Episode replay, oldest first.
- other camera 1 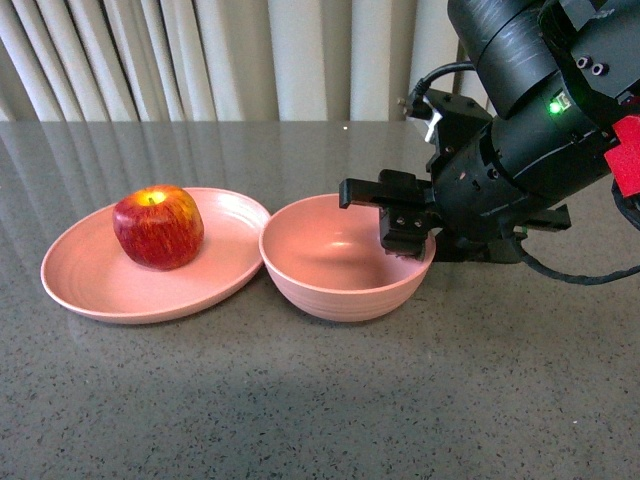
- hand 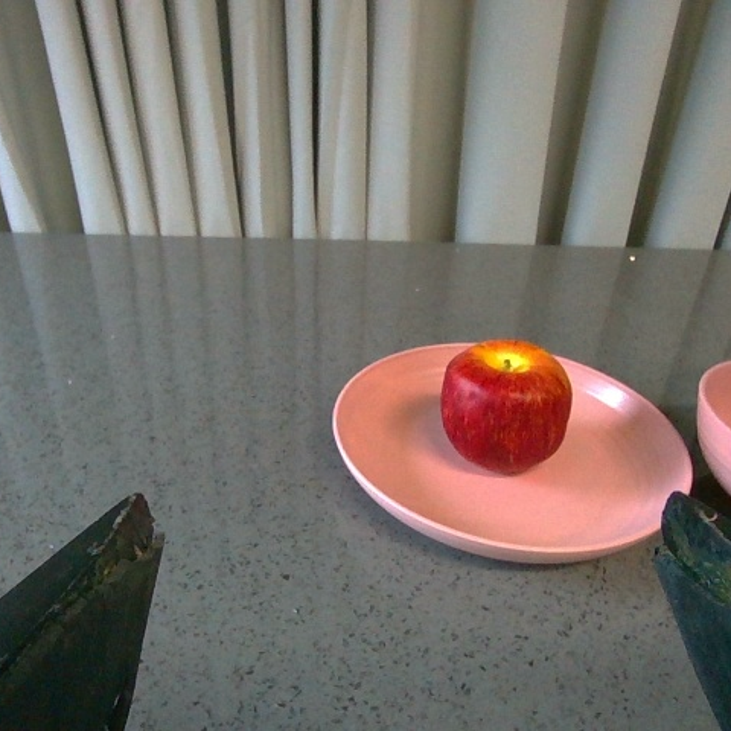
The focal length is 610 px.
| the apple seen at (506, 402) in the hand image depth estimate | 309 mm |
